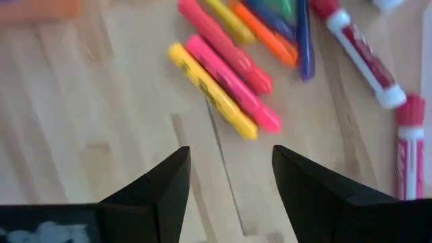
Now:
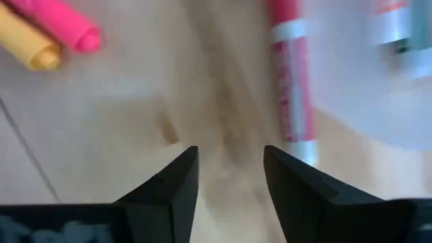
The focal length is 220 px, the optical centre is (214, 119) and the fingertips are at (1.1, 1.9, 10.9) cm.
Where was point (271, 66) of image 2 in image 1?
[394, 153]
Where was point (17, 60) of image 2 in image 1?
[239, 134]
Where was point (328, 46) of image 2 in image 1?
out of view
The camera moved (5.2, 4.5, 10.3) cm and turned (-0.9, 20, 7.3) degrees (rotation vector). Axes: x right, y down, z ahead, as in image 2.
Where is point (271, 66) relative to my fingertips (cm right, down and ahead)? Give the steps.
Same point in image 1: (394, 153)
Lens distortion: small
Corrected for the turn = (394, 153) rotated by (0.9, -20, -7.3) degrees = (293, 129)
Disparity in y = 129 - 66 = 63 px
Pixels from centre = 129 - 119 = 10 px
Depth = (focal length * move down - pixels from centre * move ahead) / disparity = (220 * 4.5 - 10 * 10.3) / 63 = (990 - 103) / 63 = 887 / 63 = 14.1 cm
Right of the camera = (x - centre x) * depth / focal length = (271 - 214) * 14.1 / 220 = 3.7 cm
Down from the camera = (y - centre y) * depth / focal length = (66 - 119) * 14.1 / 220 = -3.4 cm
From the fingertips = (right, down, depth) - fingertips = (3.7, -3.4, 14.1) - (1.1, 1.9, 10.9) = (2.6, -5.3, 3.2) cm
Between the fingers? no
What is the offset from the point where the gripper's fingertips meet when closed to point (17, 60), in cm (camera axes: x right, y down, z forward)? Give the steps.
Same point in image 1: (239, 134)
Lens distortion: small
Corrected for the turn = (239, 134) rotated by (0.9, -20, -7.3) degrees = (163, 132)
Disparity in x = 163 - 17 = 146 px
Pixels from centre = 163 - 214 = -51 px
Depth = (focal length * move right - pixels from centre * move ahead) / disparity = (220 * 5.2 - (-51) * 10.3) / 146 = (1144 - (-525.3)) / 146 = 1669.3 / 146 = 11.4 cm
Right of the camera = (x - centre x) * depth / focal length = (17 - 214) * 11.4 / 220 = -10.2 cm
Down from the camera = (y - centre y) * depth / focal length = (60 - 119) * 11.4 / 220 = -3.1 cm
From the fingertips = (right, down, depth) - fingertips = (-10.2, -3.1, 11.4) - (1.1, 1.9, 10.9) = (-11.3, -5.0, 0.5) cm
Between the fingers? no
